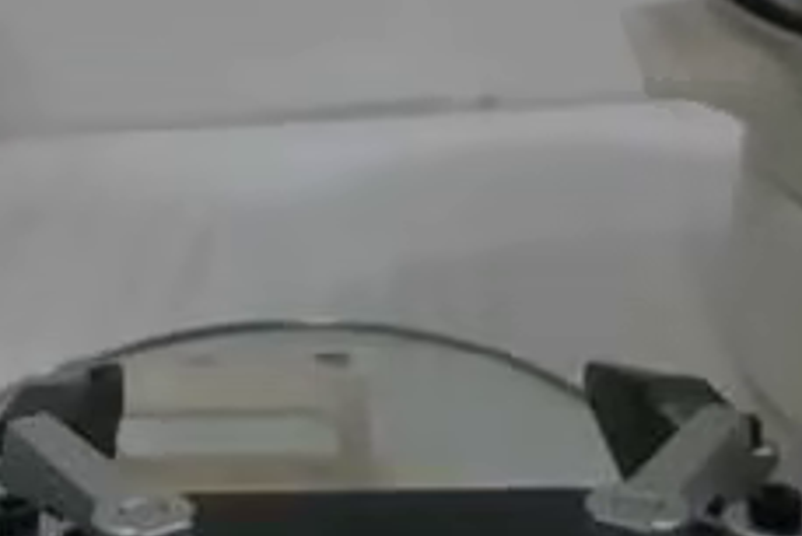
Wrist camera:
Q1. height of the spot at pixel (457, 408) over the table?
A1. It's 0.0 centimetres up.

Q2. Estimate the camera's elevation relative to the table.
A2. It's 24.7 centimetres up.

